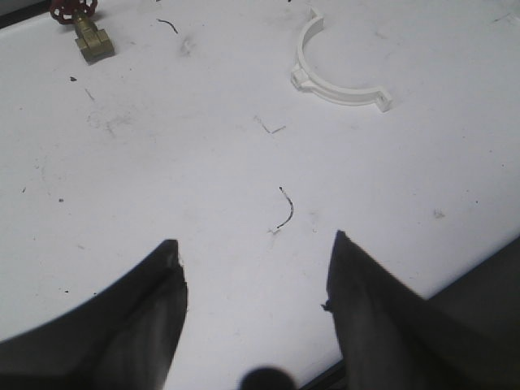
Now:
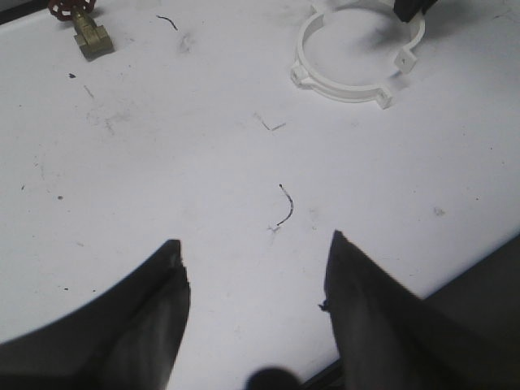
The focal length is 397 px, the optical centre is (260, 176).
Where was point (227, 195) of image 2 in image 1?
[228, 198]
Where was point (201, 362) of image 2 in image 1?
[202, 365]
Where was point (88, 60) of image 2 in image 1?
[89, 63]
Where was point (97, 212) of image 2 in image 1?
[98, 215]
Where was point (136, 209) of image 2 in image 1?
[137, 211]
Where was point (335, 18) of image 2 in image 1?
[334, 21]
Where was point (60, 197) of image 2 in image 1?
[61, 200]
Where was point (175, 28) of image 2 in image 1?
[176, 32]
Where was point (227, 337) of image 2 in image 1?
[228, 340]
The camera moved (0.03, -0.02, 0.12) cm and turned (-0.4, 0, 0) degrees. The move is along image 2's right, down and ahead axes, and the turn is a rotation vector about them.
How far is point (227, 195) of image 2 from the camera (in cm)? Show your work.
Same point in image 1: (228, 198)
Lens distortion: small
Without the rotation = (228, 198) rotated by (0.4, 0, 0) degrees = (228, 195)
Parallax in x = 228 - 227 = 1 px, too small to triangulate
Depth by eye ≈ 37.4 cm
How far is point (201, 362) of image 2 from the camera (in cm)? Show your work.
Same point in image 1: (202, 365)
Lens distortion: small
Without the rotation = (202, 365) rotated by (0.4, 0, 0) degrees = (202, 362)
Parallax in x = 202 - 201 = 1 px, too small to triangulate
Depth by eye ≈ 31.1 cm
